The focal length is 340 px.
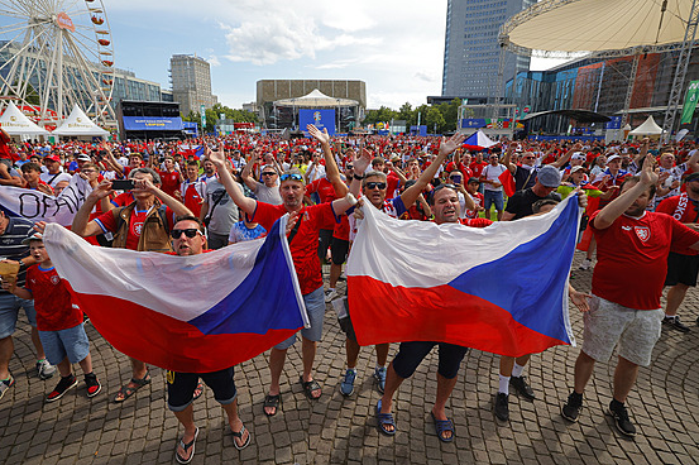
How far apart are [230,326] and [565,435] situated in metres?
3.40

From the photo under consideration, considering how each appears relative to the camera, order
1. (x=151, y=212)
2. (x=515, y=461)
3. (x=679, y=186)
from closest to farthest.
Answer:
(x=515, y=461)
(x=151, y=212)
(x=679, y=186)

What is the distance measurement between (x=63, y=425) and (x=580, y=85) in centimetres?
9312

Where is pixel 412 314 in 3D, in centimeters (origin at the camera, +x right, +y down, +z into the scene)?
(54, 71, 294)

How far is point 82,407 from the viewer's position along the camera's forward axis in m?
3.52

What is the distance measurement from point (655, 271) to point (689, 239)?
0.61 metres

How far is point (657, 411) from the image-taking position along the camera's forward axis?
12.2 feet

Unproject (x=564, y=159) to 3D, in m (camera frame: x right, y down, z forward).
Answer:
(4.94, -1.68, 7.93)

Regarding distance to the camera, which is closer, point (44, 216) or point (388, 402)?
point (388, 402)

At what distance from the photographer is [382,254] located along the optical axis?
3110 mm

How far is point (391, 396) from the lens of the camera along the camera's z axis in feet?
11.0

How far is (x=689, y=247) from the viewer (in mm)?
3428

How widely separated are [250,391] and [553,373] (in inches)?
146

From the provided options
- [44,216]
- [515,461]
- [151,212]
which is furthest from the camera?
[44,216]

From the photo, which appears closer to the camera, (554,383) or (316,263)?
(316,263)

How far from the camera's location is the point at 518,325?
9.67 feet

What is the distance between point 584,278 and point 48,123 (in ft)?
147

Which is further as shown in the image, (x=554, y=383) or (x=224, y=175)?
(x=554, y=383)

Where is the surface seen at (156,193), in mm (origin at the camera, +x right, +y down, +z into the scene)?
(-1961, -390, 3347)

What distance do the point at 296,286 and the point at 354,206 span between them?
39.8 inches

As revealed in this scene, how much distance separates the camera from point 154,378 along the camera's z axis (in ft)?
13.0

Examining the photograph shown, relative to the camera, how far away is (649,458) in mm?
3174

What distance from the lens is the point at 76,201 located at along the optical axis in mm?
5367
